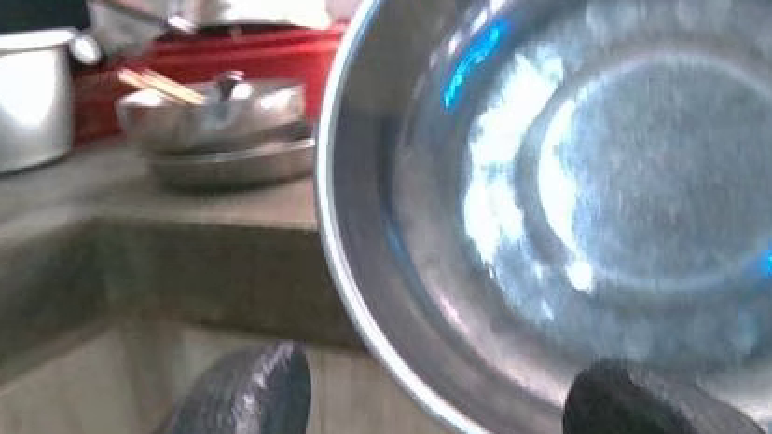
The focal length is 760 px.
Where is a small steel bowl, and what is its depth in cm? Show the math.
Pixel: (245, 112)
Opposite edges: (119, 124), (305, 106)
Size in pixels = √((305 - 119)² + (124 - 106)²) = 187 px
Actual size ≈ 14.7 cm
Distance = focal length × actual size / size in pixels = 760 × 14.7 / 187 = 59.7 cm
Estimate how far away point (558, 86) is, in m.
0.180
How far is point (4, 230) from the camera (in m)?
0.523
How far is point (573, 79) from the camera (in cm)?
17.9
